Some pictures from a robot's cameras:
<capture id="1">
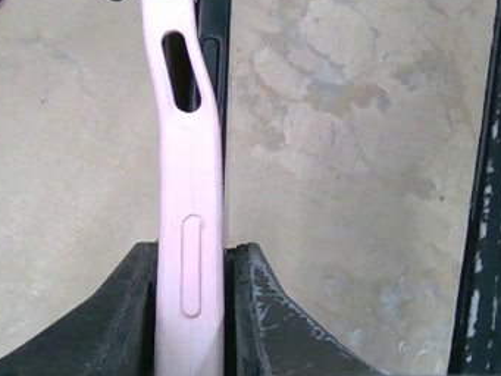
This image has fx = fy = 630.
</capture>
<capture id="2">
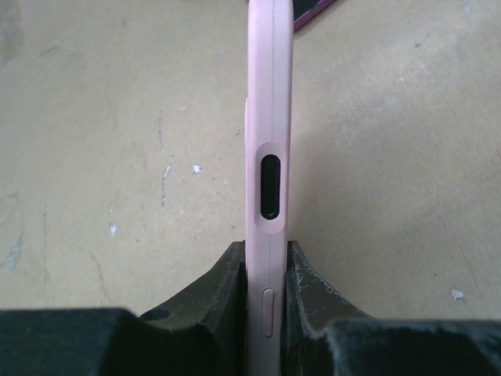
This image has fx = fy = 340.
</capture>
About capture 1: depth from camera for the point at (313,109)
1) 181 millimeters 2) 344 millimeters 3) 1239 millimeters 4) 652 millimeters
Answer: 2)
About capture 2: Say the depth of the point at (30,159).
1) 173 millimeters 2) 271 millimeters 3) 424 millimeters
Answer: 2)
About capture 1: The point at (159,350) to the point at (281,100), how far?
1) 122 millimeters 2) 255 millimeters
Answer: 2)
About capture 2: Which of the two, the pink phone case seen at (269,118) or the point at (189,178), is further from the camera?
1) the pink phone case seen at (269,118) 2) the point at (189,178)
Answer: 2)
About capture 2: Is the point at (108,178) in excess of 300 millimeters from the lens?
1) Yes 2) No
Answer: 2)
